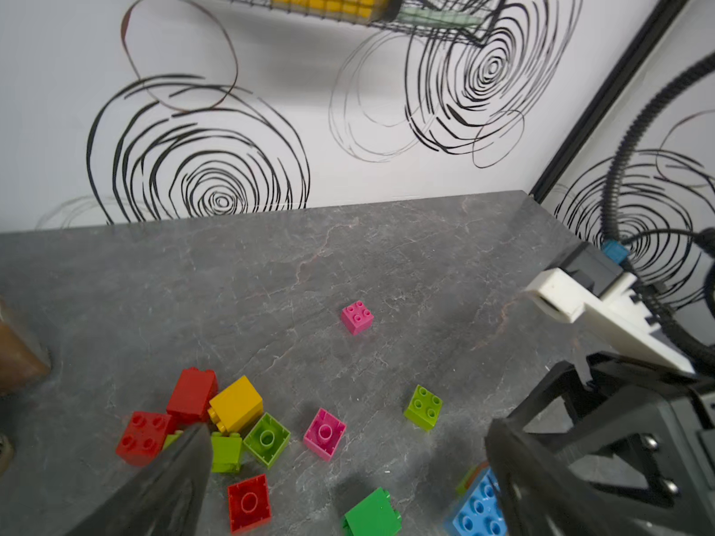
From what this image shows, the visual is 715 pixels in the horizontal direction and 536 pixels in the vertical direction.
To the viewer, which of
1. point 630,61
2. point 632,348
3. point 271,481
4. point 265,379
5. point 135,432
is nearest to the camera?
point 632,348

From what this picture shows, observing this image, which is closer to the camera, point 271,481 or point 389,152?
point 271,481

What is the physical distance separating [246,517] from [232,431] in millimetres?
65

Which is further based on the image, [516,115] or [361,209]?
[516,115]

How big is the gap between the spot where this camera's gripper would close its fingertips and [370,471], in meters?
0.25

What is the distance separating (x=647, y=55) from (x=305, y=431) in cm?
87.1

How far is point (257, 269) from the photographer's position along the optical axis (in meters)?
0.44

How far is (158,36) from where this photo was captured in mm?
339

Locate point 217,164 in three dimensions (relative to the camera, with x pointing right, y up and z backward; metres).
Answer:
(-0.217, 0.150, -0.458)

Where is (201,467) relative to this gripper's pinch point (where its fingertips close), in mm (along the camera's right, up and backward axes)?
(-44, -6, 6)

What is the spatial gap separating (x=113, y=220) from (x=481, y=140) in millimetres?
678

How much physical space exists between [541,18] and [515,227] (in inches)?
13.32

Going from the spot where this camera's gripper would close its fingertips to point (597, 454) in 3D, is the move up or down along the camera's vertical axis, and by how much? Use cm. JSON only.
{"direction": "down", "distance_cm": 5.0}

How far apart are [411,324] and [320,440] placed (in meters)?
0.20

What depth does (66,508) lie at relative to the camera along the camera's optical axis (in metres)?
0.23

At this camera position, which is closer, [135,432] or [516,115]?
[135,432]

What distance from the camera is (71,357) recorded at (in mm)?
308

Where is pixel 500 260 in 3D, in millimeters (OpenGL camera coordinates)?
(264, 12, -567)

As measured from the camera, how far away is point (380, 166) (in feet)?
1.89

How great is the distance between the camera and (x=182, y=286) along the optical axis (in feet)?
1.29

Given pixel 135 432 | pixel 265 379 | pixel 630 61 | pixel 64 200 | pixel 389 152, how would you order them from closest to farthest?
pixel 135 432 → pixel 265 379 → pixel 64 200 → pixel 389 152 → pixel 630 61

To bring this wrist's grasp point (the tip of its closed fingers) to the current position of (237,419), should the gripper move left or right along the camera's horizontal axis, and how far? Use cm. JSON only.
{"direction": "left", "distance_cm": 10.8}

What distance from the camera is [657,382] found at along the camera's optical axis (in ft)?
0.59

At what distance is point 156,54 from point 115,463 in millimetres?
412

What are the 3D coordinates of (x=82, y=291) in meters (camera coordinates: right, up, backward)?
(-0.342, -0.027, -0.359)

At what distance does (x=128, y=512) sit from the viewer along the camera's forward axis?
0.06m

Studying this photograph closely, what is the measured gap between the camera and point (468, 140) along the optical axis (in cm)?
61.9
